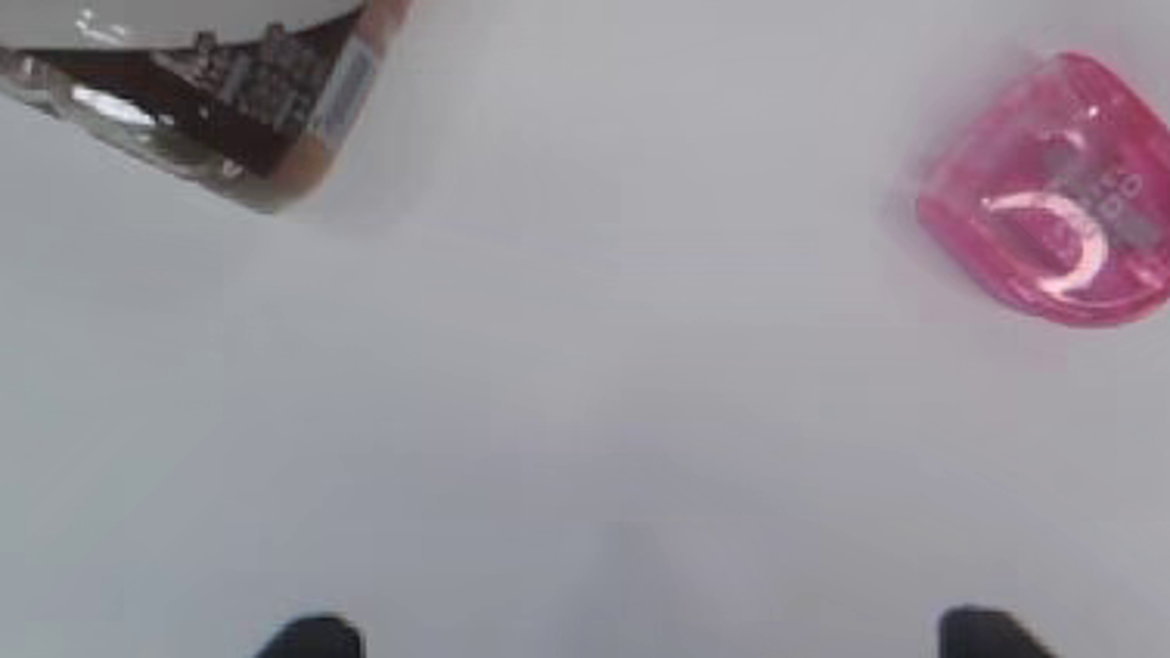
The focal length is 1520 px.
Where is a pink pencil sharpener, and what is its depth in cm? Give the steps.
Position in the image: (1059, 193)
Endpoints: (978, 112), (1164, 298)
Span in the image = √((1164 − 978)² + (298 − 112)²) = 263 px
Real span ≈ 4.2 cm
Depth = focal length × real span ÷ span in the image = 1520 × 4.2 ÷ 263 = 24.3 cm
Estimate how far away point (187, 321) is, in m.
0.245
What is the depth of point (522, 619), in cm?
25.6
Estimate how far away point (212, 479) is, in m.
0.248
